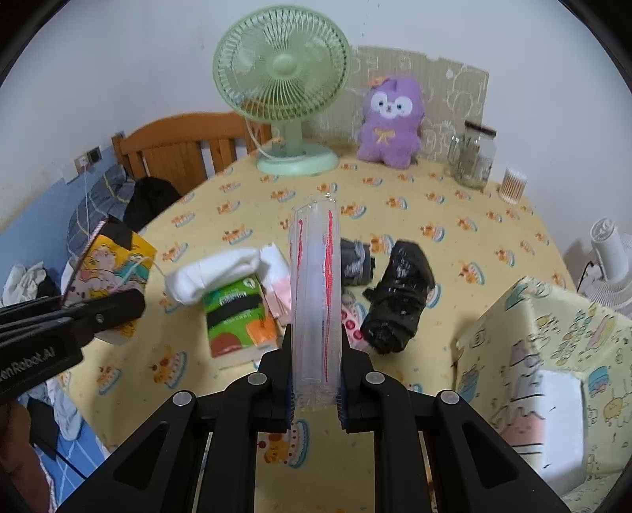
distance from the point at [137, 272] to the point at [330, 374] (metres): 0.13
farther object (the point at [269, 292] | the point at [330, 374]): point at [269, 292]
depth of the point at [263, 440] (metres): 0.14
